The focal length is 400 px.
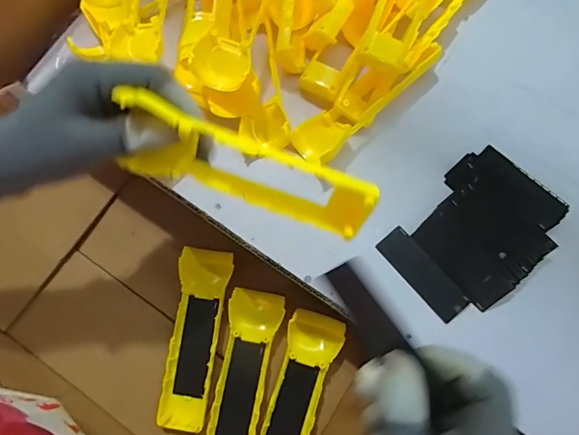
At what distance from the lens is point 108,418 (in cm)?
37.3

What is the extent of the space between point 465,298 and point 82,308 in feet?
1.200

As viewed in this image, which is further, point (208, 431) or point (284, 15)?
point (284, 15)

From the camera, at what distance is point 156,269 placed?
1.321 feet

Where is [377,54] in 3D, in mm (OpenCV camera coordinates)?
(76, -142, 344)

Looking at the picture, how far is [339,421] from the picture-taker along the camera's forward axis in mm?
373

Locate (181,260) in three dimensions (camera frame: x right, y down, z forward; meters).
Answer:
(-0.104, 0.042, 0.379)

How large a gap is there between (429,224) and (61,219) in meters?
0.374

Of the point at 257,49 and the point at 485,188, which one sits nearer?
the point at 485,188

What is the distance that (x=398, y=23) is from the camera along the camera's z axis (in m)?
0.375

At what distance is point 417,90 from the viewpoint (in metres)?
0.397

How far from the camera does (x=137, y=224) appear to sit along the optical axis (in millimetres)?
411

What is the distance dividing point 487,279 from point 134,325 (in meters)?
0.337

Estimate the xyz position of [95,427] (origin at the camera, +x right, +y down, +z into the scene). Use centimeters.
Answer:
(-18.2, 19.6, 37.0)

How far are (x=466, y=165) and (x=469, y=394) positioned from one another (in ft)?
0.763

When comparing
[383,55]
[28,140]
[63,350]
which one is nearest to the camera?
[28,140]

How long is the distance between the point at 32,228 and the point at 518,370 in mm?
496

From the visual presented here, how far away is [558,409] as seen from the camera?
1.147 feet

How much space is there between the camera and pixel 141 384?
381 millimetres

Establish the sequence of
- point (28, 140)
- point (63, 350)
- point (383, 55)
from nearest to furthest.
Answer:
point (28, 140) < point (383, 55) < point (63, 350)

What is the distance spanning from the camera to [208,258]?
395 millimetres

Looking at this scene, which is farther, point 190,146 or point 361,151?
point 361,151

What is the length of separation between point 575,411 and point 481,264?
152mm
